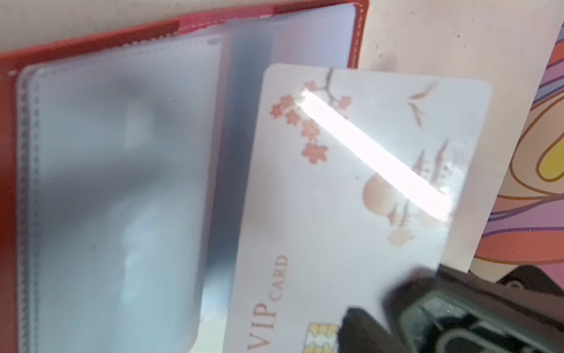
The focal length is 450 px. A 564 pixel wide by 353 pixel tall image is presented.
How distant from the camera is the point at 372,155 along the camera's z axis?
4.94 inches

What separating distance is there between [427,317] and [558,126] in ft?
2.299

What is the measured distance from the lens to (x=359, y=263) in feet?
0.455

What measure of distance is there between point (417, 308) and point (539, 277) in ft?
0.294

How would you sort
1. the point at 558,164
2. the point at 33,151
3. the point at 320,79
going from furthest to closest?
the point at 558,164 → the point at 320,79 → the point at 33,151

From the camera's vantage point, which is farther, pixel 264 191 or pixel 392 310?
pixel 392 310

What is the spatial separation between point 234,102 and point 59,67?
57mm

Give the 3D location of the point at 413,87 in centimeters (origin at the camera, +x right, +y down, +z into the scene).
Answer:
(3.0, -2.1, 12.0)

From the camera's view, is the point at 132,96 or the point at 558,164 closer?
the point at 132,96

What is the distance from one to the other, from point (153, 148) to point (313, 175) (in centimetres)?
4.3

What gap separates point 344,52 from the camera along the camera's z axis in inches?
6.71

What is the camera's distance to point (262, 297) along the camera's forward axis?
138mm

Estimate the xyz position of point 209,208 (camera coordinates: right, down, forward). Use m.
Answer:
(-0.022, 0.008, 0.135)

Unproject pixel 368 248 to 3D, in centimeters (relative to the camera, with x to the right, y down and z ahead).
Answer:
(2.1, 1.6, 13.7)

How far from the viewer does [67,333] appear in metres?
0.104

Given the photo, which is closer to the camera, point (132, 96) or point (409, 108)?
point (132, 96)

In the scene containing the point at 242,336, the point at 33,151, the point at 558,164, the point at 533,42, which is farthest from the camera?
the point at 558,164

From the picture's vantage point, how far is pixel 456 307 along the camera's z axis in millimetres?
146

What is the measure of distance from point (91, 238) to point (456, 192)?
93 millimetres

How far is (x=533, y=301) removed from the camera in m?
0.168

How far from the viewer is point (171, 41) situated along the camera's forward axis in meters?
0.097

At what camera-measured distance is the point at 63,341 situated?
0.104 m
